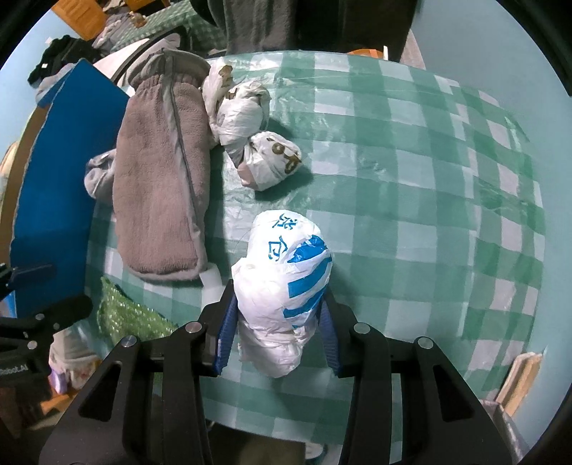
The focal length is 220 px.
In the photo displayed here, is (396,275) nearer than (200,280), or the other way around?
(396,275)

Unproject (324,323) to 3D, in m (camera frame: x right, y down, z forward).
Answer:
(0.021, 0.041, 0.092)

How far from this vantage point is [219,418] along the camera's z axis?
14.9 centimetres

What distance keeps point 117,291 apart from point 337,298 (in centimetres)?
20.0

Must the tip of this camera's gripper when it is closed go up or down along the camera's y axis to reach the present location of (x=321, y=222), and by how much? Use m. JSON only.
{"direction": "up", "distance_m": 0.043}

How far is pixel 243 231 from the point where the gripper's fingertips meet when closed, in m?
0.059

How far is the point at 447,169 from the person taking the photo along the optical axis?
143 mm

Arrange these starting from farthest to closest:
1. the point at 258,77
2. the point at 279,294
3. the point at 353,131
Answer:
the point at 258,77 > the point at 353,131 > the point at 279,294

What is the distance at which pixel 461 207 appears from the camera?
137 millimetres

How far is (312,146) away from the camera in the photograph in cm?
16.6

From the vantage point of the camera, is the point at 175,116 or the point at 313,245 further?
the point at 175,116

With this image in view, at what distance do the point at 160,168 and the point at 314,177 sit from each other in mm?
123

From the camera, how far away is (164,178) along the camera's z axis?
0.155 metres

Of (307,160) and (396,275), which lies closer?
(396,275)

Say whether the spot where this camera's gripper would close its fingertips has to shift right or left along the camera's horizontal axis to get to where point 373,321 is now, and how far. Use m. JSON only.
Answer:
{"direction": "right", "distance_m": 0.069}

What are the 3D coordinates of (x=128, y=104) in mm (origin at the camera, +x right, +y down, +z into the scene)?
(-140, -120, 148)

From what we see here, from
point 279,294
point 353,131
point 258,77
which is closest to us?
point 279,294

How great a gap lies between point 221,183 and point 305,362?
0.157m

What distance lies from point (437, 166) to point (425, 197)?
1.34 inches

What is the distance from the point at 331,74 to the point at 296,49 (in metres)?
0.313

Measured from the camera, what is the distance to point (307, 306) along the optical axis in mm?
92

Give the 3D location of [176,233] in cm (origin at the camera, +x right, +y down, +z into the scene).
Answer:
(-7.2, 0.1, 14.8)

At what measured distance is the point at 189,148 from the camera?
15.2 centimetres

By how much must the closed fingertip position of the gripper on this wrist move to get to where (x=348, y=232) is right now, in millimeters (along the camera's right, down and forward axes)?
(50, -36, 24)

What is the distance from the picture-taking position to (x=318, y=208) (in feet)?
0.523

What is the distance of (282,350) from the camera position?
3.88 inches

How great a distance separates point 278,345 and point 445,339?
0.144 metres
